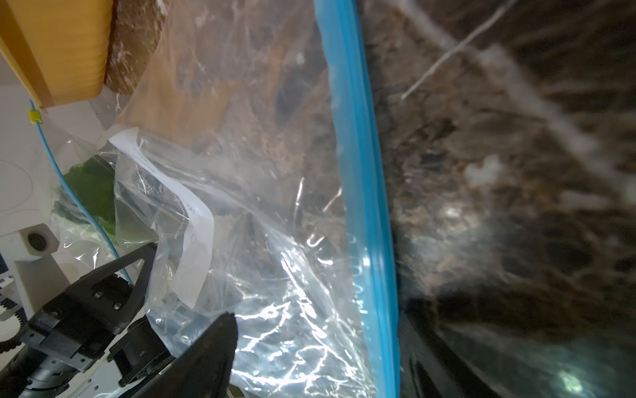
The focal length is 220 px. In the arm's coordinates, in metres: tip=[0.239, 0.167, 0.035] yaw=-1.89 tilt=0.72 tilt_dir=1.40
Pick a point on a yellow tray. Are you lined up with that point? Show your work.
Yellow tray: at (54, 33)
Going straight down, the gripper lands at: (349, 287)
Error right in the image ~ -0.237 m
Error up in the image ~ 0.101 m
Image right, in the arm's axes = (cos(yaw), sin(yaw)) = (cos(-1.89), sin(-1.89)) = (-0.314, -0.949)
Image up, in the arm's axes = (-sin(yaw), cos(yaw)) = (0.949, -0.314)
Move = error right * image right + error up * image up = -0.237 * (-0.314, -0.949) + 0.101 * (0.949, -0.314) = (0.170, 0.193) m
Target = tip + move = (0.239, 0.167) + (0.170, 0.193) = (0.409, 0.360) m
Length of the move = sqrt(0.170**2 + 0.193**2) = 0.257 m
Lined up (within 0.02 m)? 0.257 >= 0.02, so no
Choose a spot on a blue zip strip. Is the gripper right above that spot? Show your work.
Blue zip strip: at (374, 213)
Going straight down, the gripper lands at: (349, 287)
Error right in the image ~ 0.007 m
Error up in the image ~ 0.046 m
Image right, in the arm's axes = (cos(yaw), sin(yaw)) = (cos(-1.89), sin(-1.89)) = (-0.314, -0.949)
Image up, in the arm's axes = (-sin(yaw), cos(yaw)) = (0.949, -0.314)
Move = error right * image right + error up * image up = 0.007 * (-0.314, -0.949) + 0.046 * (0.949, -0.314) = (0.041, -0.021) m
Target = tip + move = (0.239, 0.167) + (0.041, -0.021) = (0.280, 0.146) m
Length of the move = sqrt(0.041**2 + (-0.021)**2) = 0.046 m
Lined up (within 0.02 m)? 0.046 >= 0.02, so no
